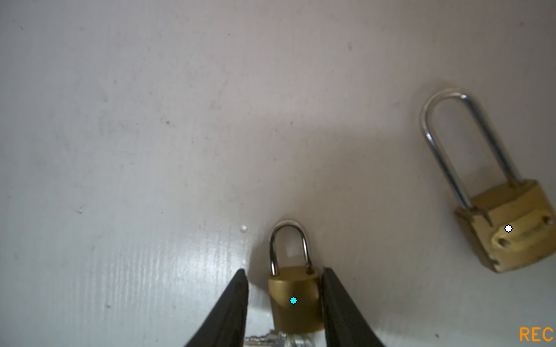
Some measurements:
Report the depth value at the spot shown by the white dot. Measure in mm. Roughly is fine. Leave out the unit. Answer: 78
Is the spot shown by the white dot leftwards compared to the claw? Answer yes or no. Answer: No.
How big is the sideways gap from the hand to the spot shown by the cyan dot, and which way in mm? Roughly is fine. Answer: right 5
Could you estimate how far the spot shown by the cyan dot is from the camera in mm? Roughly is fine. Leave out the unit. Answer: 88
